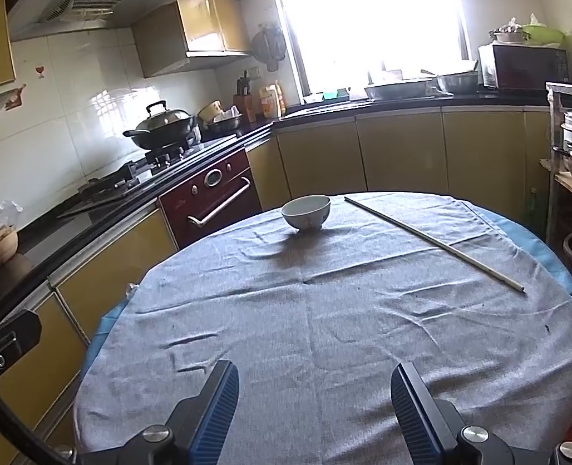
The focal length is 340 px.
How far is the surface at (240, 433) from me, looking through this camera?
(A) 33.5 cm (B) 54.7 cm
(A)
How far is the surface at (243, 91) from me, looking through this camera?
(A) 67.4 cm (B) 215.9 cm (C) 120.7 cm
(B)
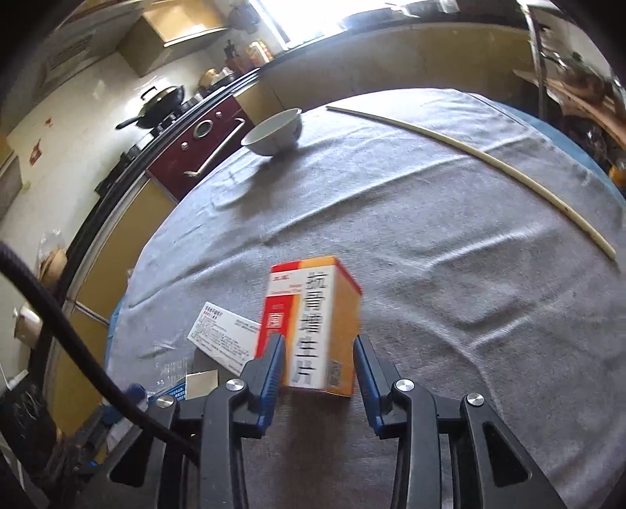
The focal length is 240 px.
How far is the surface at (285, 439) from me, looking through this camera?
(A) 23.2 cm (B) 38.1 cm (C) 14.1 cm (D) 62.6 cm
(C)
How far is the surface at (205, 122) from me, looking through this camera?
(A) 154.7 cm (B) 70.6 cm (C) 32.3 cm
(B)
